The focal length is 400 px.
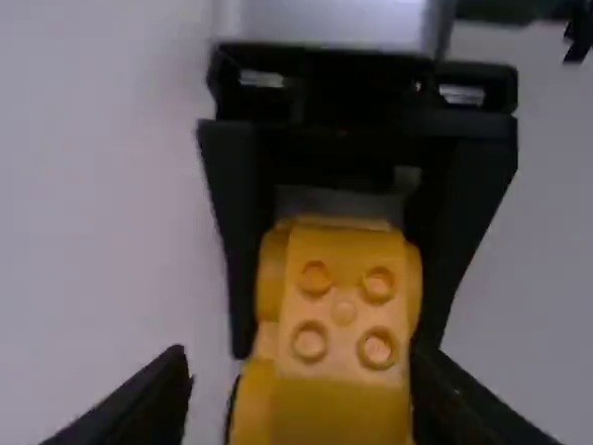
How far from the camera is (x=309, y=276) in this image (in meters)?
0.11

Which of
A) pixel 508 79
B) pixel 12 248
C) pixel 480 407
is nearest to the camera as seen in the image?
pixel 480 407

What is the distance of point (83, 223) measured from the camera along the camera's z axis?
0.18m

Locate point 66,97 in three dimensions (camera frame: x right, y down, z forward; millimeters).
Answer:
(-132, -71, 223)

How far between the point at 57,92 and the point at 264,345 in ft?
0.66

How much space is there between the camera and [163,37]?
0.25 m

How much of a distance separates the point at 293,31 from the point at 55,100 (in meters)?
0.20

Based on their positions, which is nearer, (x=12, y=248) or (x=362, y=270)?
(x=362, y=270)

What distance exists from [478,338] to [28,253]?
193 mm

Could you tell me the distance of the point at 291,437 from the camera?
0.10m

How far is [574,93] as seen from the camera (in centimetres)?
22.5

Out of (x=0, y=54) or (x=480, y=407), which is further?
(x=0, y=54)

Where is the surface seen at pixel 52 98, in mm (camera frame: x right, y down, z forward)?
(-139, -71, 223)

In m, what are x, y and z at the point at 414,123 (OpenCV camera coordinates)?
(0.036, -0.030, 0.119)

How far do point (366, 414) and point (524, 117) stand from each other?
0.631 ft

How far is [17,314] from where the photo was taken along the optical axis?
6.25 inches

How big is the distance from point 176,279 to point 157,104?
10.8cm

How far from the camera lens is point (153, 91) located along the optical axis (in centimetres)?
22.6

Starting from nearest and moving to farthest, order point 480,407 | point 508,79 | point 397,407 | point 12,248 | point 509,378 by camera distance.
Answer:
1. point 480,407
2. point 397,407
3. point 508,79
4. point 509,378
5. point 12,248

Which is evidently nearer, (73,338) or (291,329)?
(291,329)

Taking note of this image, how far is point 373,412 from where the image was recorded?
95 millimetres

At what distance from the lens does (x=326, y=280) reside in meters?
0.10

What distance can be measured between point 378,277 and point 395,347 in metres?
0.02
